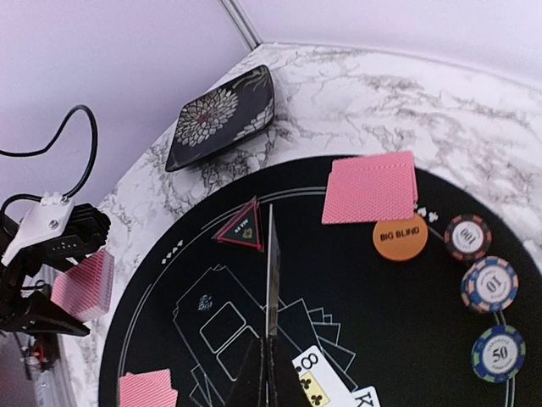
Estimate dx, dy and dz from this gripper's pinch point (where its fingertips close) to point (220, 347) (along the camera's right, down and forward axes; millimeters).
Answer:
(-43, 87, 159)

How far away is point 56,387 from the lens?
32.2 centimetres

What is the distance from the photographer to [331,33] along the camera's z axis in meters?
0.476

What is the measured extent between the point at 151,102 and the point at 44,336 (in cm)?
53.2

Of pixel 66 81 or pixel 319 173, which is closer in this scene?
pixel 319 173

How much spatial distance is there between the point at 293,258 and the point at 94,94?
53.1cm

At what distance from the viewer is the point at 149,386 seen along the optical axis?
25.8 centimetres

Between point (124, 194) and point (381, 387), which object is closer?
point (381, 387)

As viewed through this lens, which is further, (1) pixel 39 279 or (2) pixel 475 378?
(1) pixel 39 279

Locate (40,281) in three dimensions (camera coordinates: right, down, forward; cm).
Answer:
(-52.2, 18.7, 52.4)

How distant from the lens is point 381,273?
224mm

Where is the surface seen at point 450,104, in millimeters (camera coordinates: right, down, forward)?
(220, -114, 283)

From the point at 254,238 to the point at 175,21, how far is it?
540 millimetres

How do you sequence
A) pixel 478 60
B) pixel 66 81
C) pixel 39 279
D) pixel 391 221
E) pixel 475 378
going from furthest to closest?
pixel 39 279 > pixel 66 81 > pixel 478 60 > pixel 391 221 > pixel 475 378

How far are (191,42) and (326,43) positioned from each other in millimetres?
309

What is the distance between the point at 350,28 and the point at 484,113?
286 millimetres

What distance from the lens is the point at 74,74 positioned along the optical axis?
18.52 inches

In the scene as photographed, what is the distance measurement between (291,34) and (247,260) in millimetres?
504

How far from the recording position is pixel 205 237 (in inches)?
13.61

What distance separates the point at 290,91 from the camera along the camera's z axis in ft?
1.465

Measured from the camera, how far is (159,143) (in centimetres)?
56.7

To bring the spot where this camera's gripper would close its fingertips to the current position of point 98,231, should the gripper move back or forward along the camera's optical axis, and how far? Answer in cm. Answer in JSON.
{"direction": "forward", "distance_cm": 9.1}

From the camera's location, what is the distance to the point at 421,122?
29.1cm

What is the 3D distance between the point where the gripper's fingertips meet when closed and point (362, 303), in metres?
0.150

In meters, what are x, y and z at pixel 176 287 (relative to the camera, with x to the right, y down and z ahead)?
(-0.103, 0.100, 0.323)

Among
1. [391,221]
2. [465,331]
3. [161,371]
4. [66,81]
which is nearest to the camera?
[465,331]

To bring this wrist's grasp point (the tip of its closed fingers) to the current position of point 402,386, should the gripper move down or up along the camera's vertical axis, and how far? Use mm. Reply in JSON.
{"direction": "down", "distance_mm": 81}
